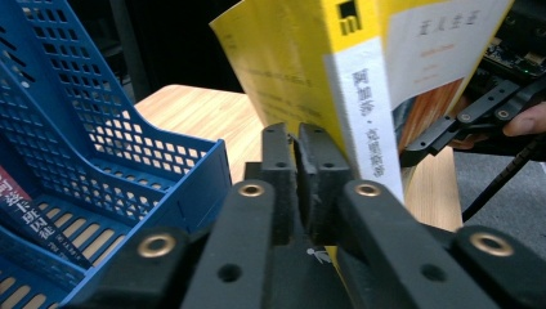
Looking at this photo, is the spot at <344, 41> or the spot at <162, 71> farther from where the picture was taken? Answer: The spot at <162, 71>
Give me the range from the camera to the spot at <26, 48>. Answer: 0.327 m
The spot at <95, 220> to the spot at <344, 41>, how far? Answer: 0.363 m
